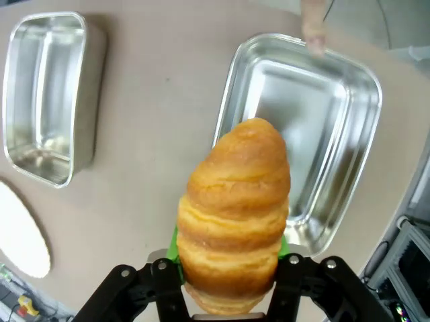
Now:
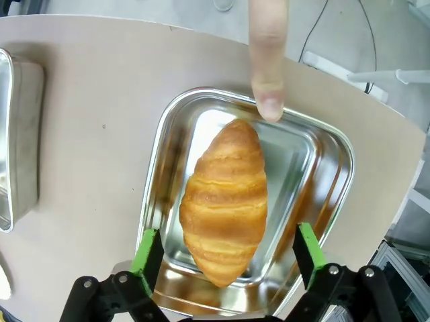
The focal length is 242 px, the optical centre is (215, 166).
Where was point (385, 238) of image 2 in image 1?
[406, 217]
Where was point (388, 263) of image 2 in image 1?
[410, 242]
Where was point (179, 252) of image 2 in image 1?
hidden
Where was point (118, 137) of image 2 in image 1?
[181, 88]
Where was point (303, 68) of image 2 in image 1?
[333, 29]
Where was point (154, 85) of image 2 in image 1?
[213, 43]
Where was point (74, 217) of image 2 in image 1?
[132, 169]
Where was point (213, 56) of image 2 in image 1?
[262, 19]
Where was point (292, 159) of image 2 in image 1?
[331, 102]
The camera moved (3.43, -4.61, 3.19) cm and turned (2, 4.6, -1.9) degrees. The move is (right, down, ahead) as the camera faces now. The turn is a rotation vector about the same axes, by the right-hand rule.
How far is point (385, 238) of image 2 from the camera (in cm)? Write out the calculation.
In image 1: (406, 217)
Lens distortion: too large to triangulate
Depth ~ 120.5 cm
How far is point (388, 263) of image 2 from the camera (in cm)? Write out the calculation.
In image 1: (410, 242)
Lens distortion: too large to triangulate
Depth ~ 103.3 cm
